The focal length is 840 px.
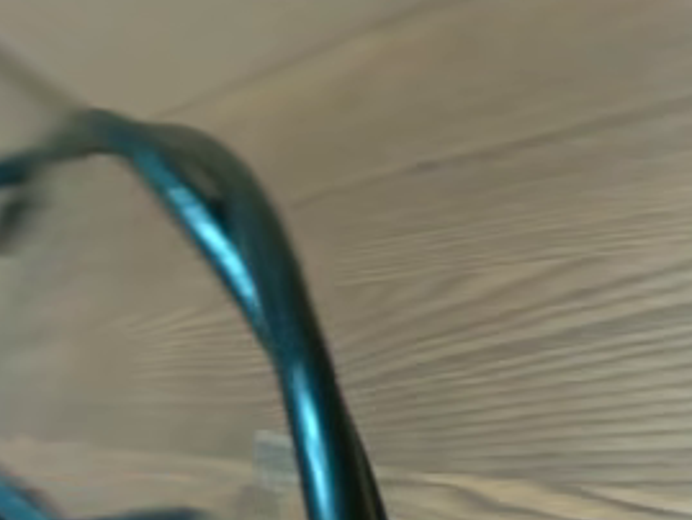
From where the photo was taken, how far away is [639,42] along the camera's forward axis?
1.563 ft

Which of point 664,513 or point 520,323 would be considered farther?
point 520,323

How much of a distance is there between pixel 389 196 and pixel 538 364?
0.653 feet

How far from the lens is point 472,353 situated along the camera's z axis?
45.4 centimetres

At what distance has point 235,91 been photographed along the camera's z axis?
2.811 feet

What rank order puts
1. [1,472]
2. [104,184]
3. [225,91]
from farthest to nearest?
[104,184] > [225,91] > [1,472]

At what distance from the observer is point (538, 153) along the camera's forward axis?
49.3 centimetres

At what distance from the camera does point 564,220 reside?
45.1 cm

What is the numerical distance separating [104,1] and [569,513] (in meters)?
0.660

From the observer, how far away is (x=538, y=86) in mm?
522

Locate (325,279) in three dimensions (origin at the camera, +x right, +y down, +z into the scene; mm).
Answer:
(-13, 14, 586)

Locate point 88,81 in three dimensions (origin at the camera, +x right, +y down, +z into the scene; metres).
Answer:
(-0.283, -0.198, 0.952)

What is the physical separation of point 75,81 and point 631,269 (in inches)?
29.17

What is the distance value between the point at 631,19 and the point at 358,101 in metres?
0.241

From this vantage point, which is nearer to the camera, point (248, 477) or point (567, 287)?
point (567, 287)

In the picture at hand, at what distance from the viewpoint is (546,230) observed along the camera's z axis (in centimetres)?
45.8

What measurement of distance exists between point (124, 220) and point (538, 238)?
550 millimetres

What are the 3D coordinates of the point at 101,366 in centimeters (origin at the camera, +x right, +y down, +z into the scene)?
(-21.8, 9.6, 76.7)

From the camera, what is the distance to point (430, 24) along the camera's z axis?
649mm

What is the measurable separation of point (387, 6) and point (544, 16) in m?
0.177

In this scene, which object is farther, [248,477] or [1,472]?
[1,472]

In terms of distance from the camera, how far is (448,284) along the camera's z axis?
19.45 inches

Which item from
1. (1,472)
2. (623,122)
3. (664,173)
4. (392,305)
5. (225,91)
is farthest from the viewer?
(225,91)
